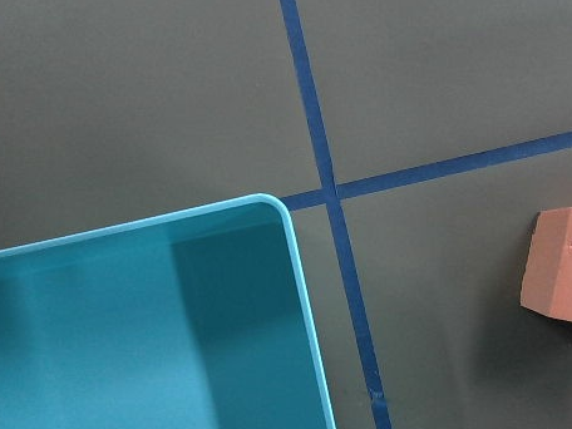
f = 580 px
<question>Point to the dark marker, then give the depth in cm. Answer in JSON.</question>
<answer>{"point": null, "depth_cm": null}</answer>
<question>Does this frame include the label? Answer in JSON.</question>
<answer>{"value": false}</answer>
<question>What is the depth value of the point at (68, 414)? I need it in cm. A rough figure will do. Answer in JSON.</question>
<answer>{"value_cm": 39}</answer>
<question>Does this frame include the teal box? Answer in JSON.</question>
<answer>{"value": true}</answer>
